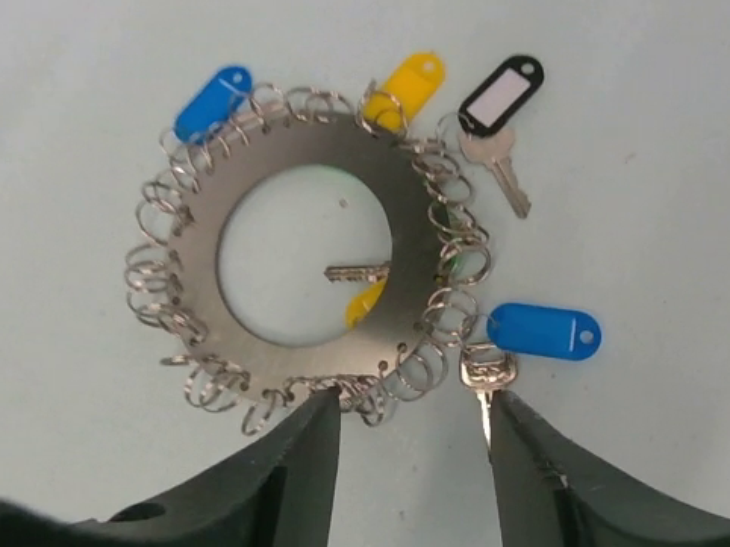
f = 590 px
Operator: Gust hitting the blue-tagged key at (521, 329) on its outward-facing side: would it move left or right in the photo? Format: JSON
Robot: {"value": "left"}
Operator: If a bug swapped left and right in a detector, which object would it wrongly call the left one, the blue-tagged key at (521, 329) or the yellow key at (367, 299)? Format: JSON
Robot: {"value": "the blue-tagged key"}
